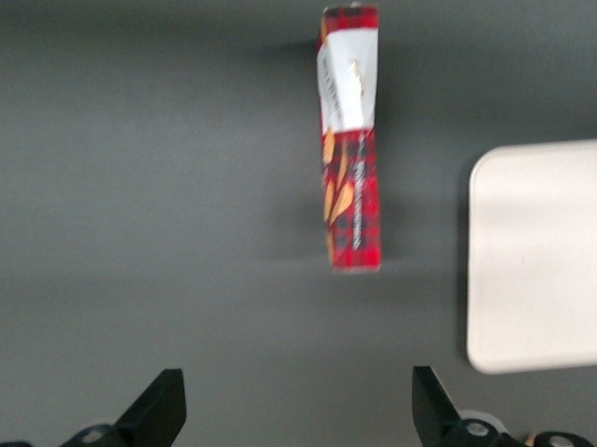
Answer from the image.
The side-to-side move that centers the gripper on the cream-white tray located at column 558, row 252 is 28.3 centimetres right.
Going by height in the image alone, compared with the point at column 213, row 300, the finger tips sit lower.
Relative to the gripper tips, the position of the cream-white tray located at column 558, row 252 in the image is higher.
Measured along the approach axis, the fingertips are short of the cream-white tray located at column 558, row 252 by 28.5 centimetres.
